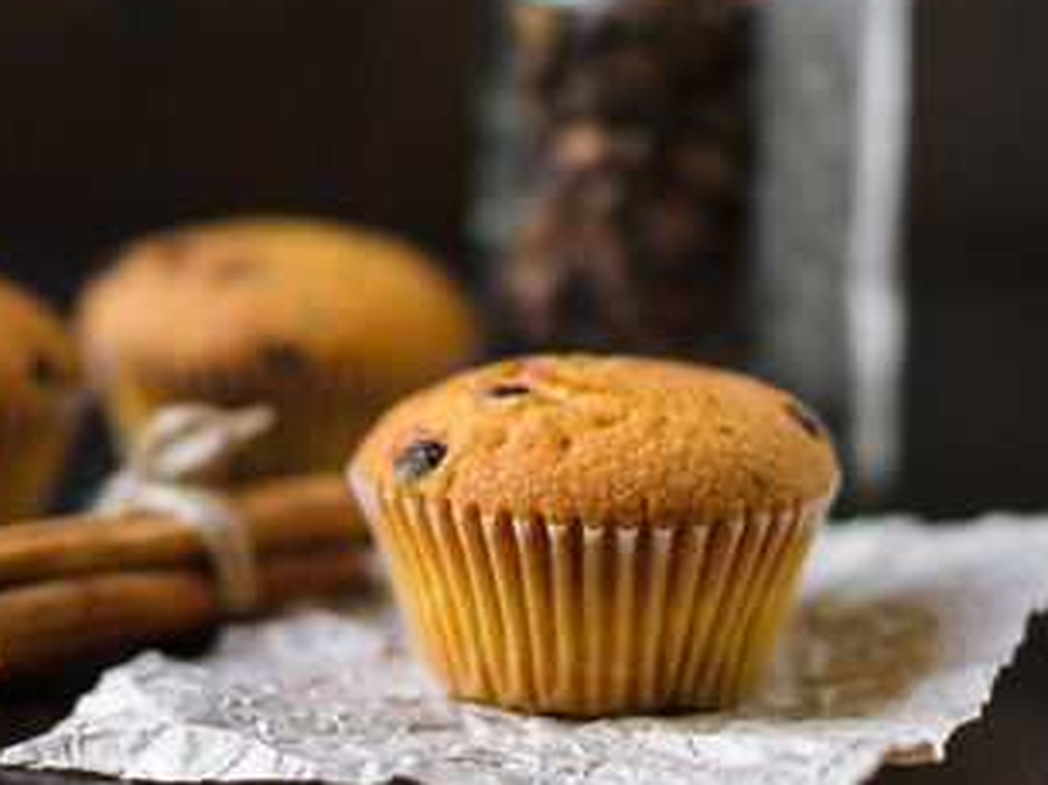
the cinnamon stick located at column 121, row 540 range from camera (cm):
44.1
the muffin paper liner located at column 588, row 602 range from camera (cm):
40.3
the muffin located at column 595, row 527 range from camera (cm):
39.6
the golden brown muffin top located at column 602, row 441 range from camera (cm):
40.2
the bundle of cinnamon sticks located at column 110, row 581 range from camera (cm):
43.5
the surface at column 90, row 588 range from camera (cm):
43.1
